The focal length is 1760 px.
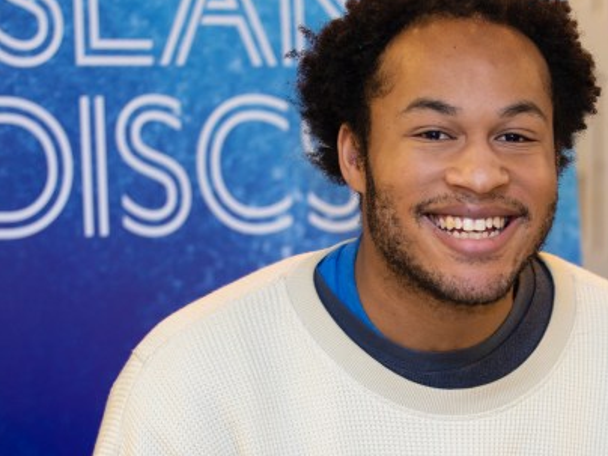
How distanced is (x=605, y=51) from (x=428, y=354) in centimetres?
218

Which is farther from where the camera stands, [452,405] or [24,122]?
[24,122]

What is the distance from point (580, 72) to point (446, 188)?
315 mm

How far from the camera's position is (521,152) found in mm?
2004

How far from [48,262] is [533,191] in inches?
32.5

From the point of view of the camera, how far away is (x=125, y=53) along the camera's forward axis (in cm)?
258

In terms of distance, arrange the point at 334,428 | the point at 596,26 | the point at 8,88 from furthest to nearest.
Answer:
the point at 596,26 > the point at 8,88 > the point at 334,428

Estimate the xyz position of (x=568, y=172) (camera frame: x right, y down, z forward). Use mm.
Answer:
(408, -86, 2712)

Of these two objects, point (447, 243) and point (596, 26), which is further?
point (596, 26)

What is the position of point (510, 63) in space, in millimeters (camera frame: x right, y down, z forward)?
(237, -188, 2020)

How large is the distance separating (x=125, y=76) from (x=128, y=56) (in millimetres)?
29

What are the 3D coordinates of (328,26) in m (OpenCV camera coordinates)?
(0.03, -0.25, 2.20)

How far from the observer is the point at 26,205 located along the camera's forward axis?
2504 mm

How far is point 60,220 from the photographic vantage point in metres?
2.53

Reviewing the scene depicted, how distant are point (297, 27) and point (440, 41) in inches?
22.0

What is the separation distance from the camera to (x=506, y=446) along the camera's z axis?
1878mm

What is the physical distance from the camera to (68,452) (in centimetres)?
251

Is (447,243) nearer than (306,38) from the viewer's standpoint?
Yes

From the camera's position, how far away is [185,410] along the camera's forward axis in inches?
73.0

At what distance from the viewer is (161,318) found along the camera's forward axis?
2.59 m

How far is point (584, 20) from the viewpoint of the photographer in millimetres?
3975

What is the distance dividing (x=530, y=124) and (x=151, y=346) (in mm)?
497

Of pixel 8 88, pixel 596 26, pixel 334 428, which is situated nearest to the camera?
pixel 334 428
